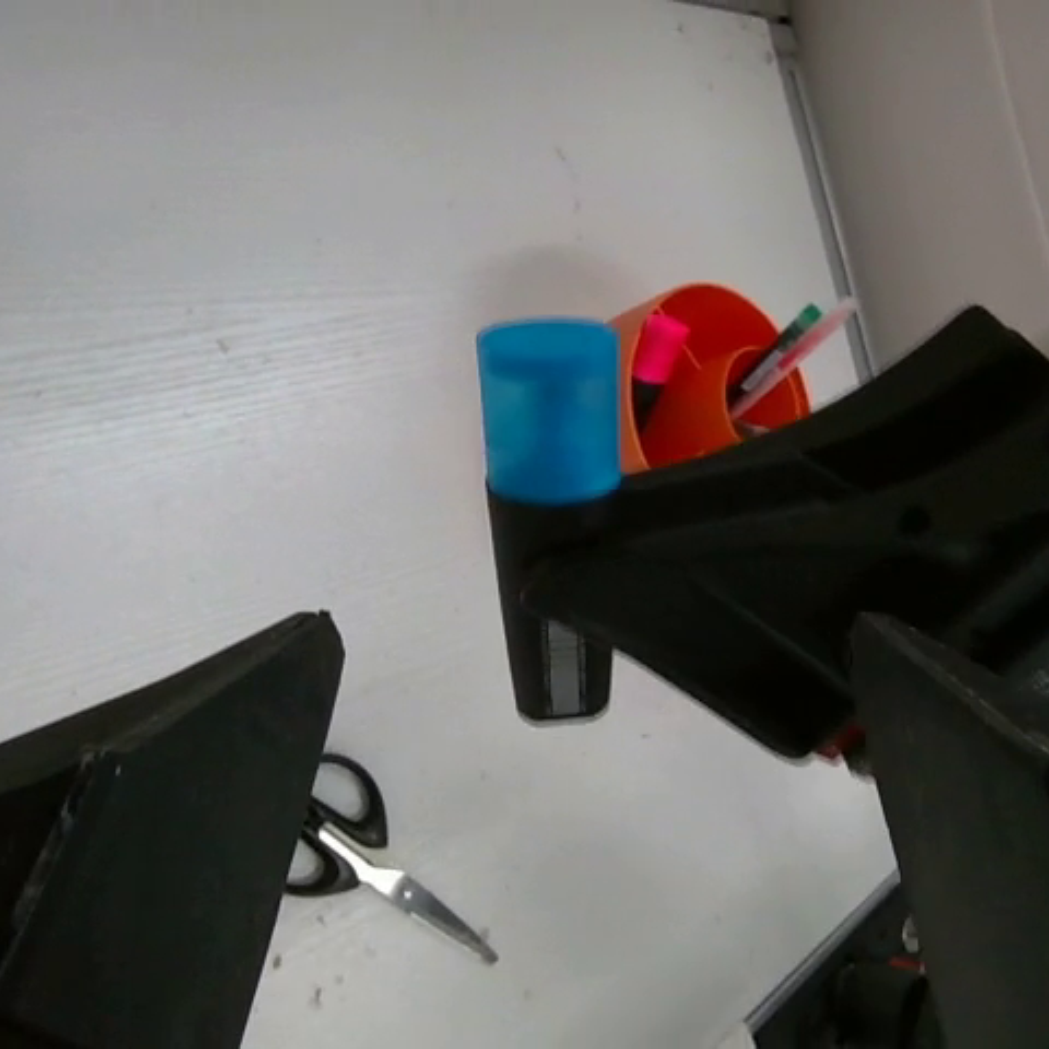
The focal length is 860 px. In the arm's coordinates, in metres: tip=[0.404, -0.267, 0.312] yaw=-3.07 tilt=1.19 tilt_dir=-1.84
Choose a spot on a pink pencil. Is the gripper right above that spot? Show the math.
Pink pencil: pixel (842, 311)
Going straight down, the gripper lands at: (185, 670)
Offset right in the picture: about 0.261 m
Offset up in the picture: about 0.183 m
Picture right, in the arm's axes = (cos(yaw), sin(yaw)) = (cos(-3.07), sin(-3.07)) = (-0.997, -0.072)
Picture up, in the arm's axes = (-sin(yaw), cos(yaw)) = (0.072, -0.997)
Move = offset right * picture right + offset up * picture up = 0.261 * (-0.997, -0.072) + 0.183 * (0.072, -0.997) = (-0.247, -0.201) m
Target = tip + move = (0.404, -0.267) + (-0.247, -0.201) = (0.157, -0.468) m
Length of the move = sqrt((-0.247)^2 + (-0.201)^2) = 0.318 m
Lined up (within 0.02 m)? 0.318 >= 0.02, so no
